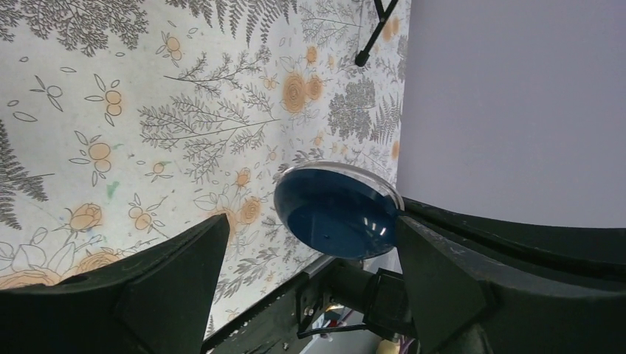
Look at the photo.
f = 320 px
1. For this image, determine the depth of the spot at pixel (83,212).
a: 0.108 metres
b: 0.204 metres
b
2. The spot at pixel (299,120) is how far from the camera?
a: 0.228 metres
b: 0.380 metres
b
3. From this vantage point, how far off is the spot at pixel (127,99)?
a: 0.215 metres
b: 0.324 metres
a
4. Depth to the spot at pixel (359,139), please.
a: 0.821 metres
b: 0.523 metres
b
